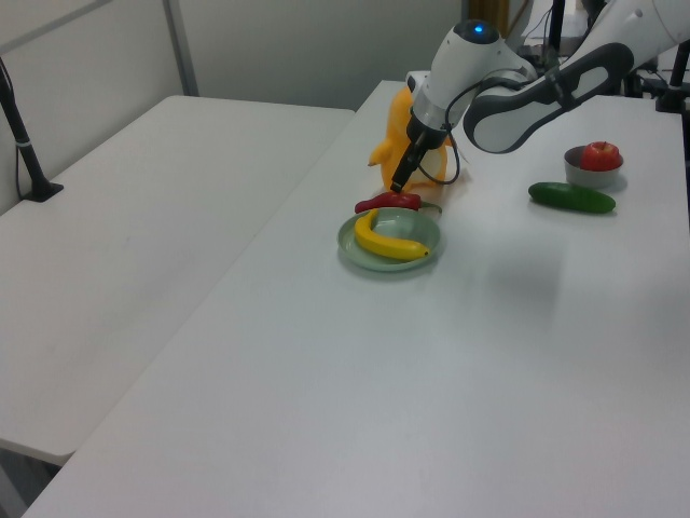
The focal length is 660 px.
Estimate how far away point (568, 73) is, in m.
0.927
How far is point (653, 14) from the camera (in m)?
0.876
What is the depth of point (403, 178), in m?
1.218
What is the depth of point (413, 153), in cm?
119.6
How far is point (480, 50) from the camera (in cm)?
101.1
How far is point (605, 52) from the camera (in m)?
0.900
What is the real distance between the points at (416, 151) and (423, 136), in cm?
3.8
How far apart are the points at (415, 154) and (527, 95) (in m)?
0.276
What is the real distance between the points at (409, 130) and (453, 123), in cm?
8.7
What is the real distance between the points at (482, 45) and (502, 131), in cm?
13.6
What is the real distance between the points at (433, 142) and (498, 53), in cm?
20.4
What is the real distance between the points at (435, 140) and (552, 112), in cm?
24.9
